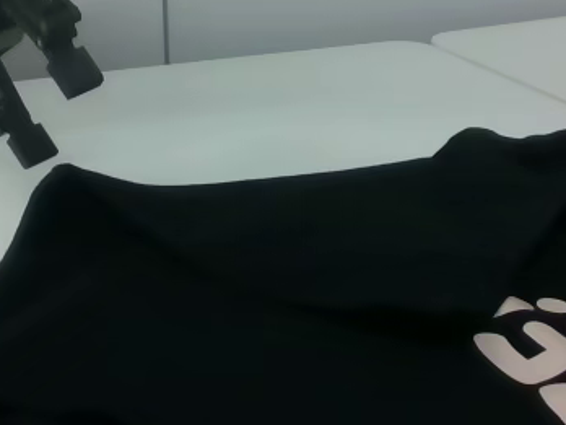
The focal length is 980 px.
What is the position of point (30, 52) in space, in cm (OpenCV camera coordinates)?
(-20.4, -12.9, 78.2)

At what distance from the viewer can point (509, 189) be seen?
0.535 m

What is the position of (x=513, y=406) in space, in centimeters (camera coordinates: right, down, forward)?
(8.2, 6.9, 36.4)

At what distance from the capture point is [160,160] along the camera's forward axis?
1.917 feet

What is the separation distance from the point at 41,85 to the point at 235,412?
1.426 ft

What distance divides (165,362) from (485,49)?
513 mm

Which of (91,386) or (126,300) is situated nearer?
(91,386)

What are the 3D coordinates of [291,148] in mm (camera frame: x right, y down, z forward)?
(6, -39, 602)

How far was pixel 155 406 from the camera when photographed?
0.356 metres

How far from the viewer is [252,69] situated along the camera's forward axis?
2.501 ft

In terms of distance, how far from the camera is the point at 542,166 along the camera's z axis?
1.864ft

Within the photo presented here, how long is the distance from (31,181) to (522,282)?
27.6 cm

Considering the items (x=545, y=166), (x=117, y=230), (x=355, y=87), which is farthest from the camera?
(x=355, y=87)

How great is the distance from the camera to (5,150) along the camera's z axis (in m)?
0.598

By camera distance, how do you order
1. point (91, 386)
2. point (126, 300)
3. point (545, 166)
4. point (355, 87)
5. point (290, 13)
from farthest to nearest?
point (290, 13) > point (355, 87) > point (545, 166) > point (126, 300) > point (91, 386)

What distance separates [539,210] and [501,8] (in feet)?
1.449

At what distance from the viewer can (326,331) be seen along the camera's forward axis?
1.336ft

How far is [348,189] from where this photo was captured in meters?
0.527

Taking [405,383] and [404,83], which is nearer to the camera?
[405,383]

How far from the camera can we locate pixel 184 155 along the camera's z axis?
1.945 feet

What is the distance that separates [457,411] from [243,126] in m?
0.319

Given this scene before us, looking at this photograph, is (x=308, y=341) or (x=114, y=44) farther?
(x=114, y=44)

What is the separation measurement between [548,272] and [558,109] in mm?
242
